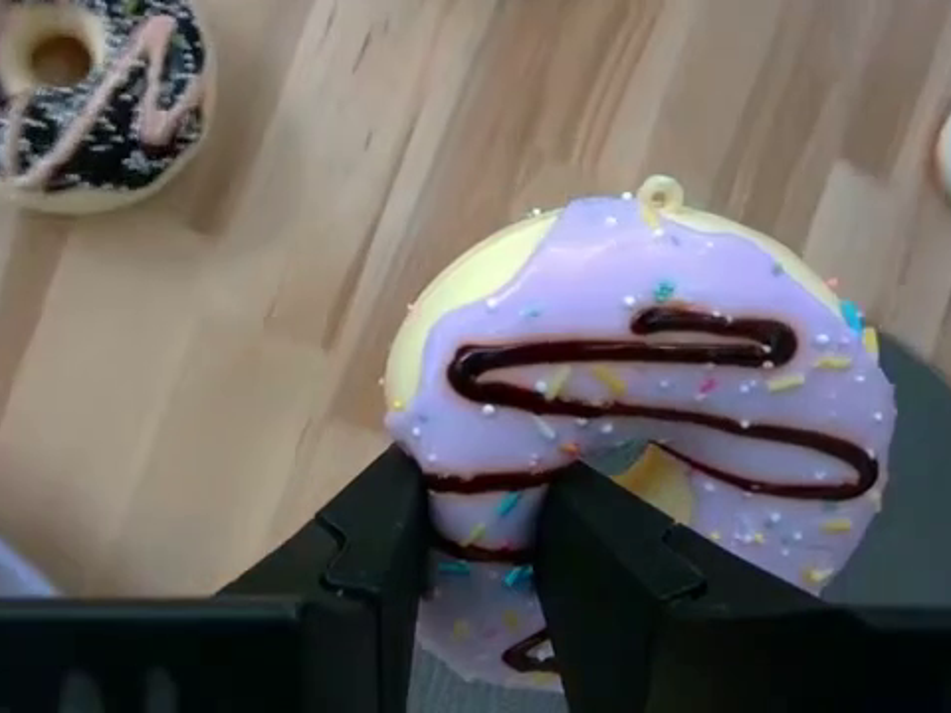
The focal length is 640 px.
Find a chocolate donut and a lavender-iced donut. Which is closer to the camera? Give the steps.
Chocolate donut: at (80, 145), depth ~ 17.0 cm
Lavender-iced donut: at (627, 325), depth ~ 8.1 cm
Compare the depths: 8.1 < 17.0
Closer to the camera: lavender-iced donut
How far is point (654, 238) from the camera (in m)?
0.081
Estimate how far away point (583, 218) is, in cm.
8.4
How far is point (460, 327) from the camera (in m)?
0.083
